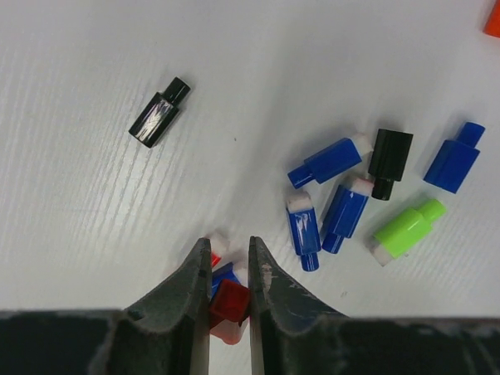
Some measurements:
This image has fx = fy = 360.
1. Distance of the blue cap @ x=458, y=153 from the gripper fingertips, in metres?
About 0.115 m from the blue cap @ x=458, y=153.
